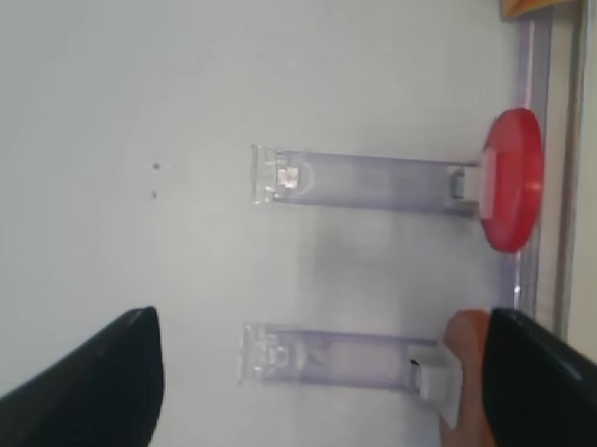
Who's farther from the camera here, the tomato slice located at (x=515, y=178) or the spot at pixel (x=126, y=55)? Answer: the spot at pixel (x=126, y=55)
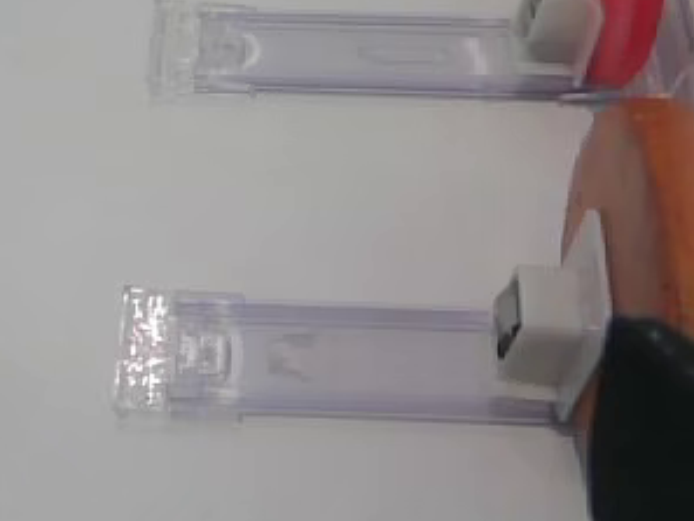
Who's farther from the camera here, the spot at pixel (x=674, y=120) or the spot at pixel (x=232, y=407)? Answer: the spot at pixel (x=232, y=407)
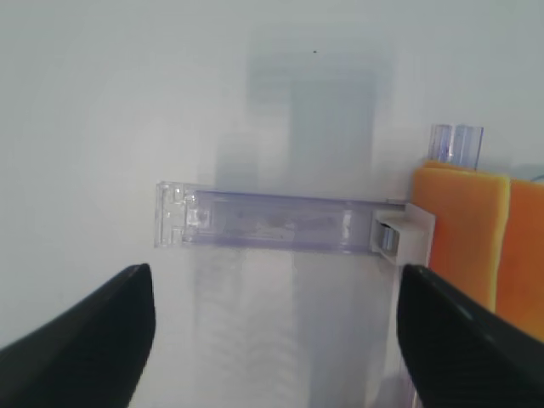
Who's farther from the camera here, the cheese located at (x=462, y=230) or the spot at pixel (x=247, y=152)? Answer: the spot at pixel (x=247, y=152)
